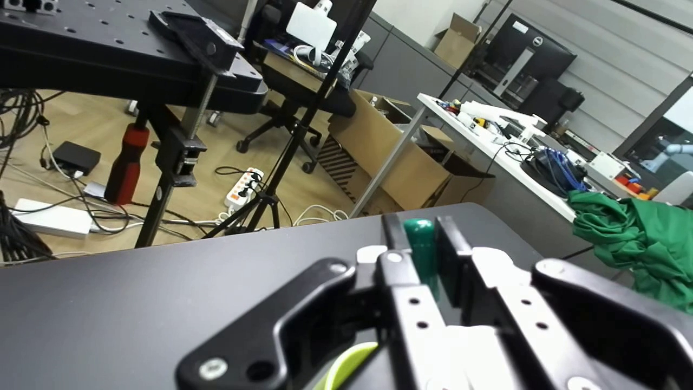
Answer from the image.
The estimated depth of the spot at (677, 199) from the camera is 236.2 centimeters.
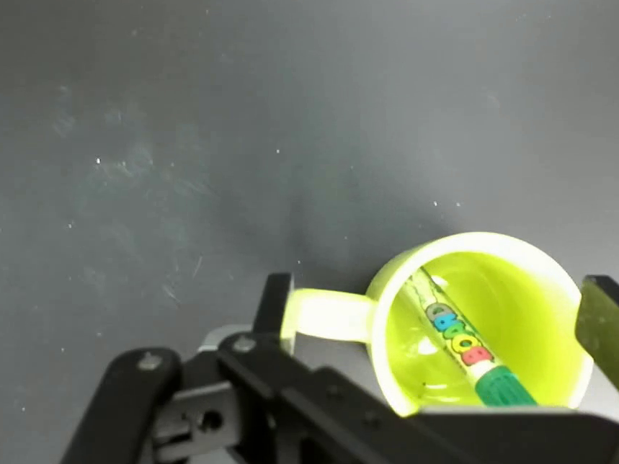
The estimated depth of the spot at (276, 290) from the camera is 14.3 centimeters.
